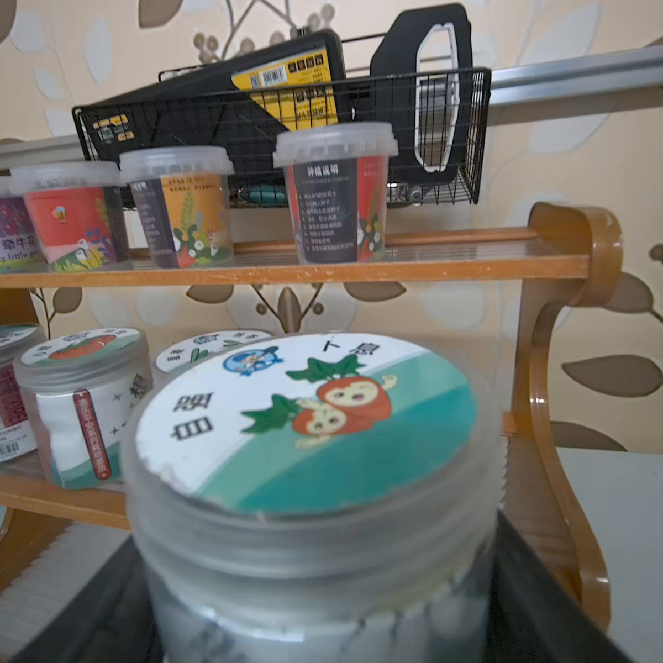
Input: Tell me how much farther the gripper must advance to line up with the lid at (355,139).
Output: 14.0 centimetres
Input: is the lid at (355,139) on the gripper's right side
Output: Yep
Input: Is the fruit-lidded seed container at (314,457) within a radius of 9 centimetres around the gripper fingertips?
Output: Yep
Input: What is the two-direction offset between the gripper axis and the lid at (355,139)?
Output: Right 1.9 centimetres / up 8.2 centimetres
